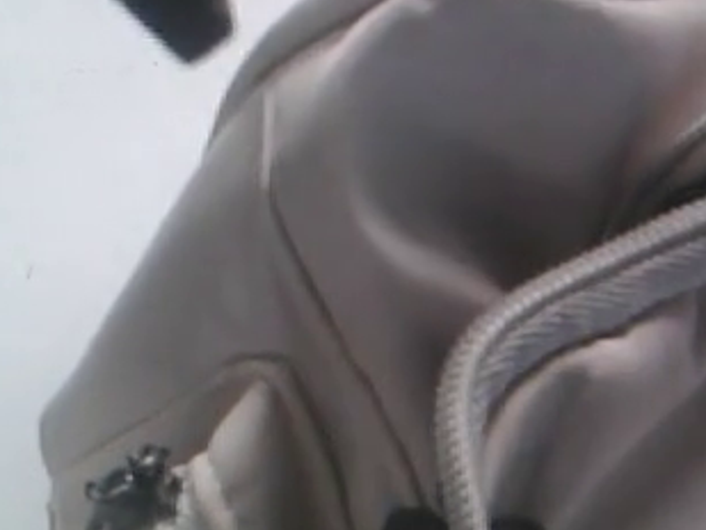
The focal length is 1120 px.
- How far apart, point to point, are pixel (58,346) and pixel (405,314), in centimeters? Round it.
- Roughly 20 centimeters
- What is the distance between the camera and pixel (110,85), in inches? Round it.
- Roughly 14 inches
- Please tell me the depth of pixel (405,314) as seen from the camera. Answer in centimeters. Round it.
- Roughly 13 centimeters
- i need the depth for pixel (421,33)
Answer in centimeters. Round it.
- Roughly 14 centimeters
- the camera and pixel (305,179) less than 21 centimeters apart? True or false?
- True
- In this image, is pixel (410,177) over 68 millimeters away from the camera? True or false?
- True
